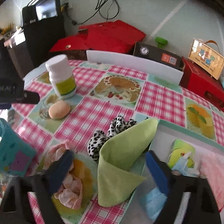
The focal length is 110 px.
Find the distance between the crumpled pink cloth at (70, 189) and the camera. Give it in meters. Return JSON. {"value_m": 0.107}
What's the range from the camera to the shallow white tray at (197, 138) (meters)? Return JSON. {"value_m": 0.155}
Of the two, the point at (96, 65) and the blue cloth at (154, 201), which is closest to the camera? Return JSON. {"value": "blue cloth at (154, 201)"}
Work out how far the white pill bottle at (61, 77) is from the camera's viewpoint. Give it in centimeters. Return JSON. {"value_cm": 20.3}
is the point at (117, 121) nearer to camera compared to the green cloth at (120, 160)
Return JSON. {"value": false}
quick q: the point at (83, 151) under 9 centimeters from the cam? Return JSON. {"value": false}
